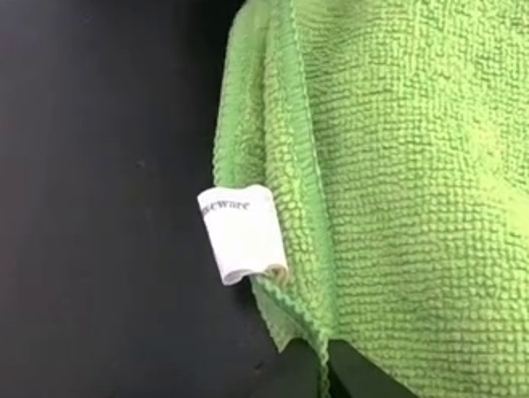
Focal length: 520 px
The real-world width of the small white label at (241,232) is close to 16mm.
The range from the camera to the small white label at (241,232) is 114mm.
